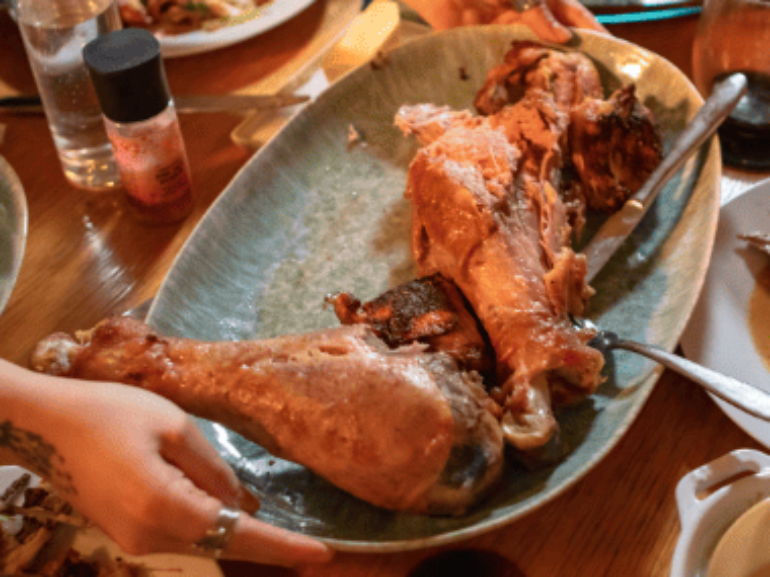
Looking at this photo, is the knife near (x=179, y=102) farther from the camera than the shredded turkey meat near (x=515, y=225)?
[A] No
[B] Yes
[B]
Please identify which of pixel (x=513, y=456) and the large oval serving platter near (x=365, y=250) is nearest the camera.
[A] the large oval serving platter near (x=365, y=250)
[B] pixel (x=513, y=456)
[B]
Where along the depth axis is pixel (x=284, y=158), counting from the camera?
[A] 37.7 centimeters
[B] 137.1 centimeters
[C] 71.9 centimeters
[C]
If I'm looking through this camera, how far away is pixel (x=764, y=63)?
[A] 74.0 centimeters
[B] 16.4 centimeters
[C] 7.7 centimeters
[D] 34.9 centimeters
[A]
